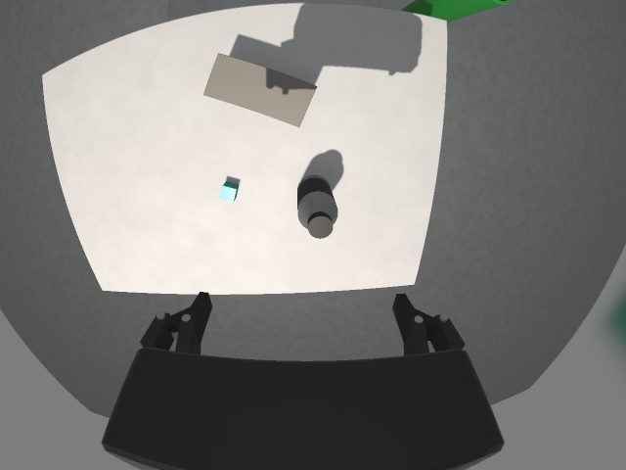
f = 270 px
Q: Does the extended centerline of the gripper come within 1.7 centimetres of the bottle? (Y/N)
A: N
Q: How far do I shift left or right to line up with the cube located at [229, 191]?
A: 11.5 centimetres left
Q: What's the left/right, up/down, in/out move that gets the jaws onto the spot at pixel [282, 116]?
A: 2.5 centimetres left / 7.4 centimetres up / 22.6 centimetres forward
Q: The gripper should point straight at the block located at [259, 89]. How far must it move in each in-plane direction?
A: 5.1 centimetres left / 10.8 centimetres up
